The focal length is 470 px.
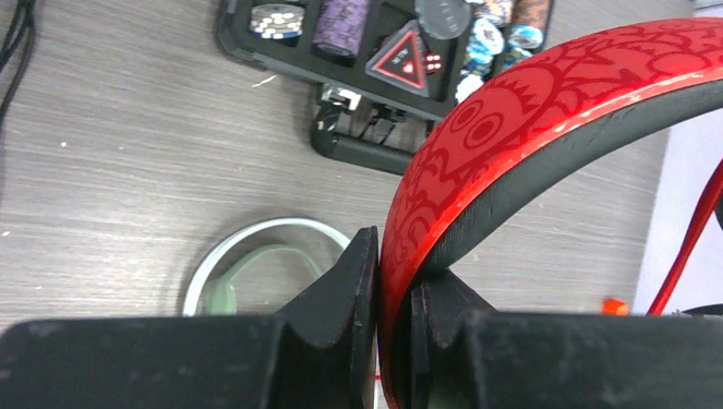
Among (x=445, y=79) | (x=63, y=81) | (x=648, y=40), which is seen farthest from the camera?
(x=445, y=79)

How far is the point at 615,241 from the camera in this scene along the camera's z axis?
71.2 cm

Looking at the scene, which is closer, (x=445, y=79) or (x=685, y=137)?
(x=445, y=79)

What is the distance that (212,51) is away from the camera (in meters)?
0.398

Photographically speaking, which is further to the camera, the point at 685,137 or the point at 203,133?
the point at 685,137

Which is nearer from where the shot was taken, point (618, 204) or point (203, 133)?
point (203, 133)

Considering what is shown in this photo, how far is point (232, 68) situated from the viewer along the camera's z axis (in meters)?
0.408

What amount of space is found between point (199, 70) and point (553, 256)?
508 millimetres

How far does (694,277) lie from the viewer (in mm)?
707

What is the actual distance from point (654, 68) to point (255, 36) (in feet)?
1.077

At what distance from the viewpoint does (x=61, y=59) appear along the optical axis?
0.352m

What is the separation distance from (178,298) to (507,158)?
388 mm

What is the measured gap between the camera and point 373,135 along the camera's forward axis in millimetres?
469

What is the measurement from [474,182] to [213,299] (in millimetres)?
357

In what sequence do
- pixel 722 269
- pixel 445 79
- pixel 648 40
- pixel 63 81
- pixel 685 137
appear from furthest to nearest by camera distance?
pixel 685 137
pixel 722 269
pixel 445 79
pixel 63 81
pixel 648 40

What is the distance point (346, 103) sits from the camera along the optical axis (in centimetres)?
41.1

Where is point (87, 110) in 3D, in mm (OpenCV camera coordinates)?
(-204, -71, 365)

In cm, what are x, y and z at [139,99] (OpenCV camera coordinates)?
(-17.3, -8.3, 37.9)

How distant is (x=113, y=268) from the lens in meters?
0.390

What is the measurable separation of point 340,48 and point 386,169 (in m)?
0.136

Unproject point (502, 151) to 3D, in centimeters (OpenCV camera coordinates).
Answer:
(2.7, -1.0, 8.7)

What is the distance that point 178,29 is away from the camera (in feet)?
1.257

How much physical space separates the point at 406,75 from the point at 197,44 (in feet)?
0.591
